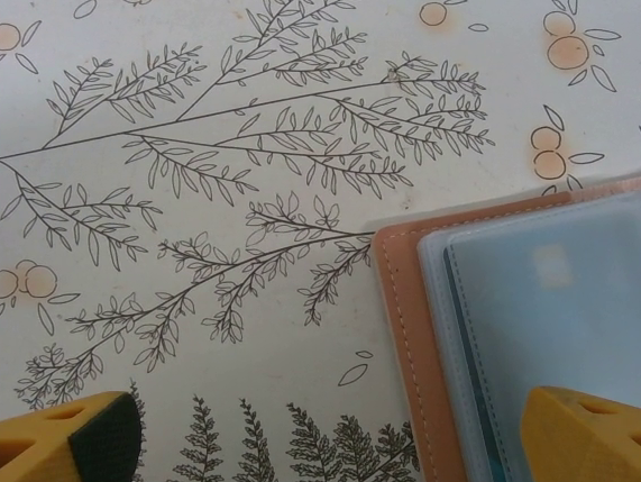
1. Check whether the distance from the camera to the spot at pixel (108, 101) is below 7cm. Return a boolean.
false
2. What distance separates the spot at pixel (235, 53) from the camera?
14cm
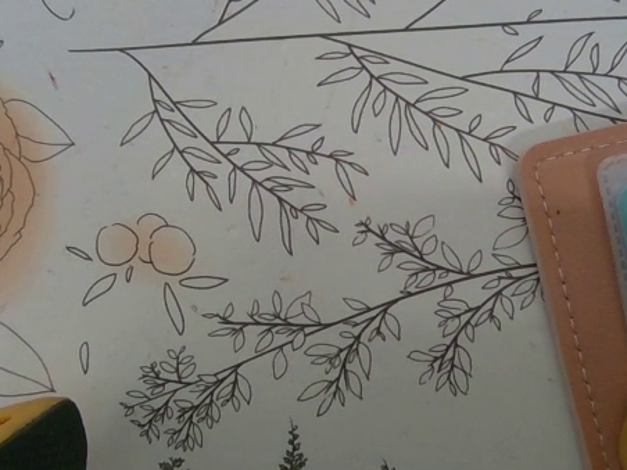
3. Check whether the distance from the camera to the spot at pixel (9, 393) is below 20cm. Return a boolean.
true
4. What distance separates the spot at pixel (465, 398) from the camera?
10cm
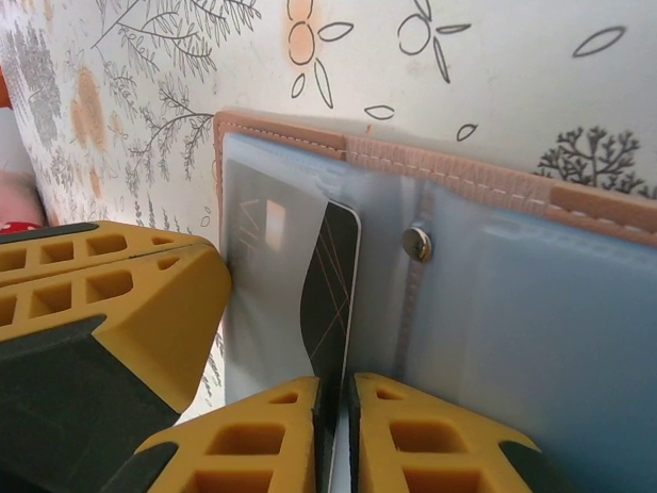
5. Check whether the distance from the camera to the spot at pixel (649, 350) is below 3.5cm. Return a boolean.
false
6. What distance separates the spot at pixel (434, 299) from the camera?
8cm
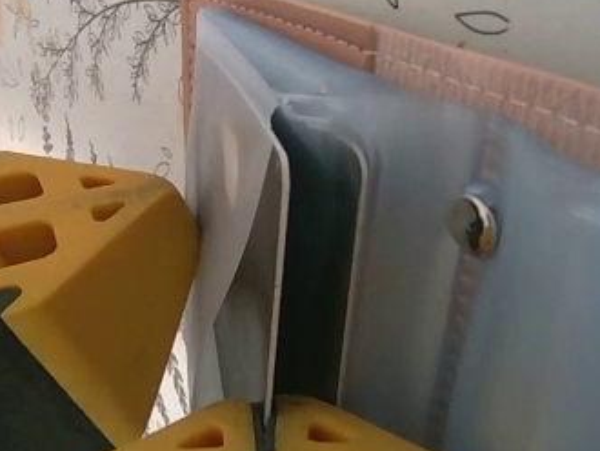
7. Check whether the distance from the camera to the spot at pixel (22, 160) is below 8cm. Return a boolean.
false
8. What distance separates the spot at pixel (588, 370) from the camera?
7cm
